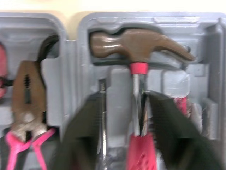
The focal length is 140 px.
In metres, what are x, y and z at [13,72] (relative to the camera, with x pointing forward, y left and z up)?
(0.112, 0.081, 0.010)

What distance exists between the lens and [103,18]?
0.104 metres

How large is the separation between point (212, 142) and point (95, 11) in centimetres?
15.1

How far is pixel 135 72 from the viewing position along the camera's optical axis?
0.109 metres

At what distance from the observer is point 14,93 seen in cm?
10.8

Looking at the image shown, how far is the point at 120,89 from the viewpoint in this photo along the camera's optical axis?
11.0 centimetres

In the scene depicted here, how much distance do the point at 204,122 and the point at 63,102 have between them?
0.389 feet

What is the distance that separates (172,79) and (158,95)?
26mm

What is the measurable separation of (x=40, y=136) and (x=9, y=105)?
0.037m

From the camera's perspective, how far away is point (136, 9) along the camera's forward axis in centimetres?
12.4

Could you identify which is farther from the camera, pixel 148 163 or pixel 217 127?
pixel 217 127

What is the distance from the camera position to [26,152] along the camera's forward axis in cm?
11.4

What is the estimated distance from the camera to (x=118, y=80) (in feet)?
0.361

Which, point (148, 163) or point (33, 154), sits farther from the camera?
point (33, 154)

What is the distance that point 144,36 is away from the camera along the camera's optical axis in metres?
0.106

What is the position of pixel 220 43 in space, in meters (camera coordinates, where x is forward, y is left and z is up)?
(0.111, -0.086, 0.033)

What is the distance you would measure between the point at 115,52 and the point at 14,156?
0.113 m

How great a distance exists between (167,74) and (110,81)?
4.5cm

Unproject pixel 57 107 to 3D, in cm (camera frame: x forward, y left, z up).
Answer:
(10.8, 4.3, -1.7)

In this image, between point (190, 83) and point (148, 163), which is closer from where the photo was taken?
point (148, 163)

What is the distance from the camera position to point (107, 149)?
11.4cm
